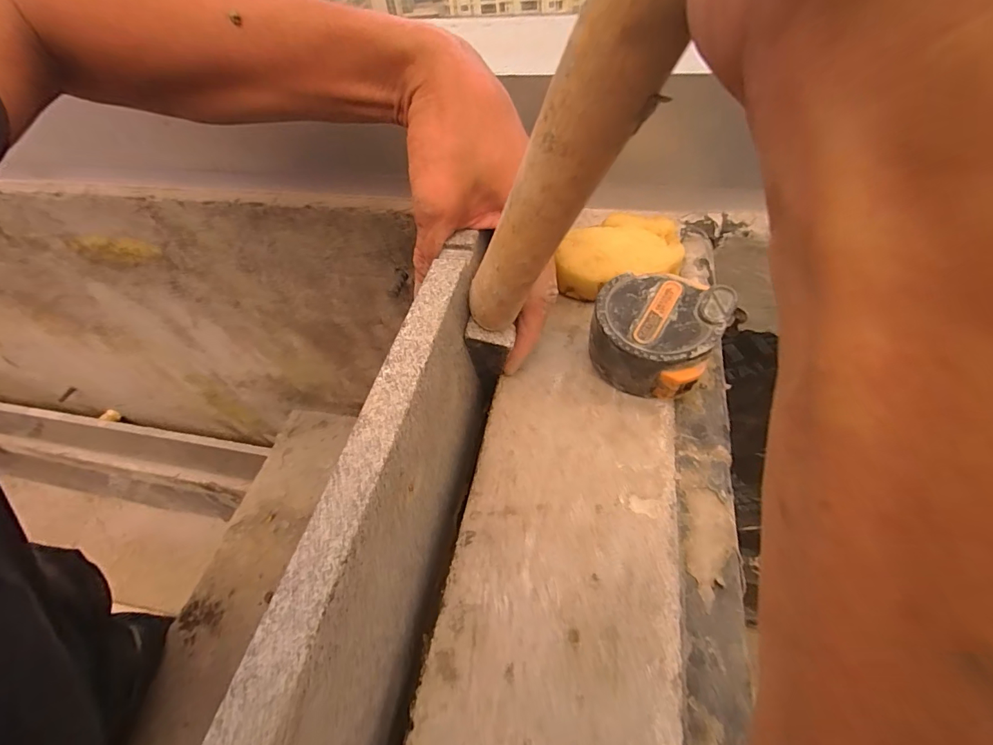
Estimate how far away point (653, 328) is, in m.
0.226
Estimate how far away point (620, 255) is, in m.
0.288
